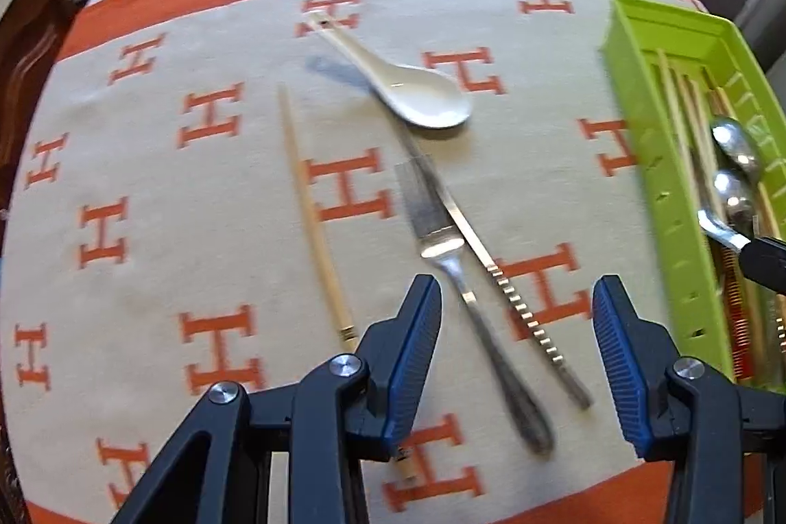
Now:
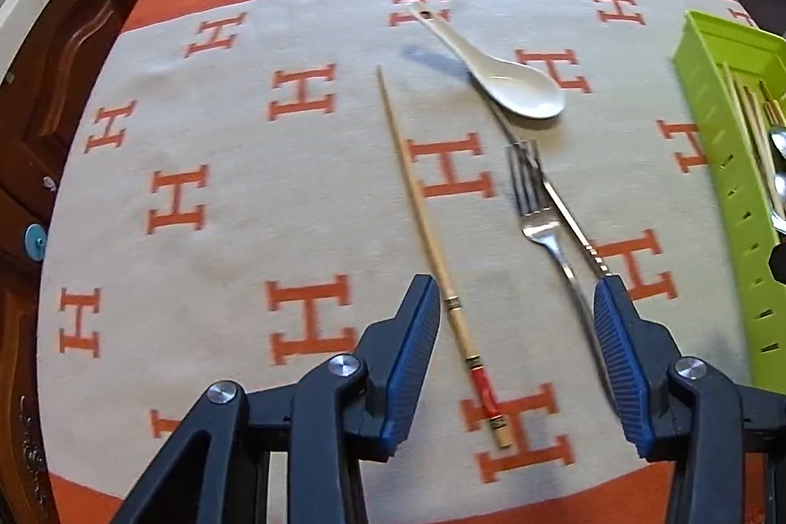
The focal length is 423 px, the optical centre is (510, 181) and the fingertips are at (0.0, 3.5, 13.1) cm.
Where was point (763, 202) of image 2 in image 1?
[692, 209]
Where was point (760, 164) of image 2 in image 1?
[696, 162]
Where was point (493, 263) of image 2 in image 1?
[390, 288]
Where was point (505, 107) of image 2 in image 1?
[405, 118]
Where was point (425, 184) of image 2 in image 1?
[323, 206]
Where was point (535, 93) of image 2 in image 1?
[439, 100]
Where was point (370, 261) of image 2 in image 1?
[272, 290]
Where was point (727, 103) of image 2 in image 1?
[654, 99]
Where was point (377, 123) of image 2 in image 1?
[278, 144]
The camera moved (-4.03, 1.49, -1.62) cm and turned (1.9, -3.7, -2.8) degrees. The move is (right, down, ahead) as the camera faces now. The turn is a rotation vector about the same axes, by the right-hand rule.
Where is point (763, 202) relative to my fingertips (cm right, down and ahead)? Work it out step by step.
In image 1: (692, 209)
Lens distortion: too large to triangulate
Depth: about 21.0 cm
Right of the camera: about 14.4 cm
Down from the camera: about 1.2 cm
From the fingertips = (right, down, depth) - fingertips = (14.4, 1.2, 21.0) - (0.0, 3.5, 13.1) = (14.4, -2.3, 7.9) cm
Between the fingers? no
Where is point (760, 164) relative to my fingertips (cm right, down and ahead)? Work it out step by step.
In image 1: (696, 162)
Lens distortion: too large to triangulate
Depth: about 27.6 cm
Right of the camera: about 18.6 cm
Down from the camera: about -1.2 cm
From the fingertips = (right, down, depth) - fingertips = (18.6, -1.2, 27.6) - (0.0, 3.5, 13.1) = (18.6, -4.7, 14.5) cm
Between the fingers? no
